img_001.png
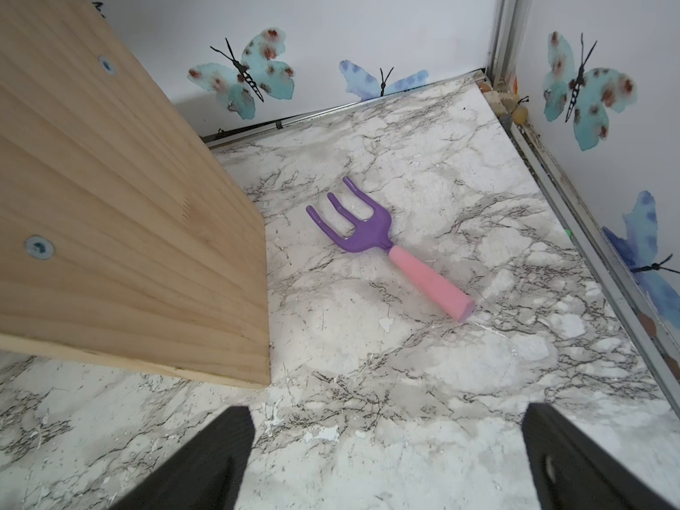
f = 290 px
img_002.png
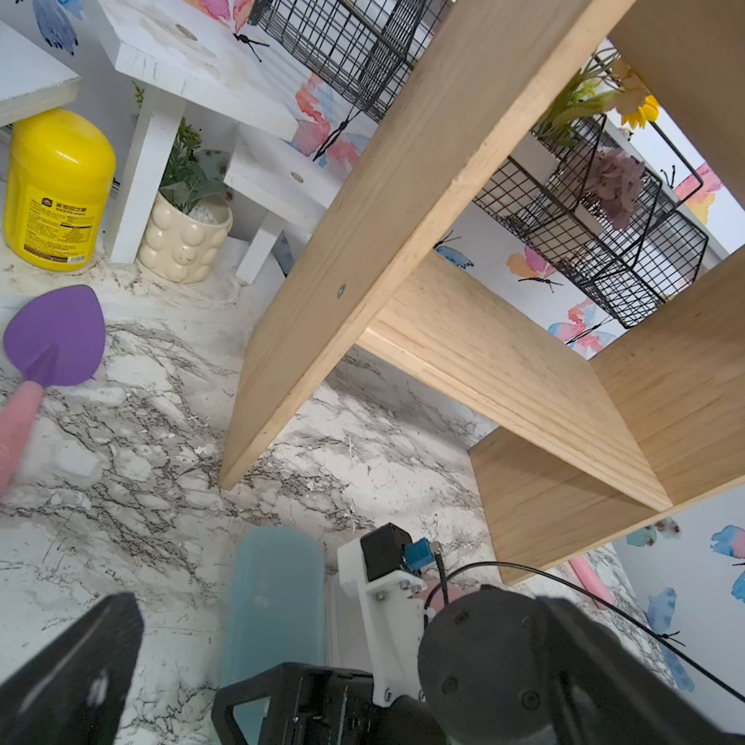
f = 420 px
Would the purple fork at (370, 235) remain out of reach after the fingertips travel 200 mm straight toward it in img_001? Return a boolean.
true
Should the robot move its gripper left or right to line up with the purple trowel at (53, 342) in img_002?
left
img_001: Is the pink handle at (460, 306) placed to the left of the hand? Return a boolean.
false
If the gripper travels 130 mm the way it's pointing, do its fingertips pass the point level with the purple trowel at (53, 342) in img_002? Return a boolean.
false
